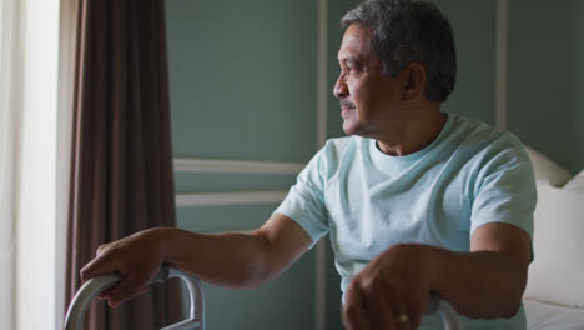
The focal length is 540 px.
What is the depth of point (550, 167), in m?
2.045
